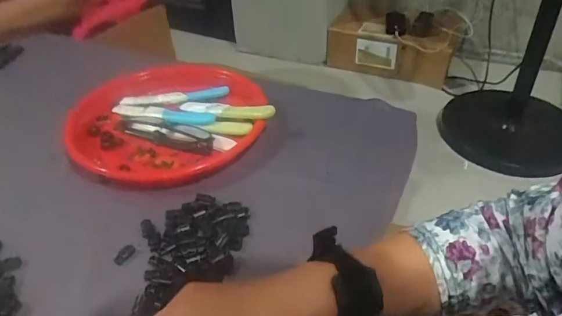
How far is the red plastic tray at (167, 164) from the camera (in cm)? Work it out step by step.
Endpoints: (66, 150), (267, 100)
Actual span: about 28.6 cm
Span in pixels = sqrt((267 - 66)^2 + (150 - 100)^2) = 207 px
Focal length: about 430 px
Distance from the camera = focal length * actual span / span in pixels = 430 * 28.6 / 207 = 59.4 cm
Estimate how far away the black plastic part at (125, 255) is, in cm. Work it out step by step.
Endpoints: (115, 263), (134, 246)
Actual span: about 2.5 cm
Span in pixels = sqrt((134 - 115)^2 + (263 - 246)^2) = 25 px
Distance from the camera = focal length * actual span / span in pixels = 430 * 2.5 / 25 = 43.0 cm
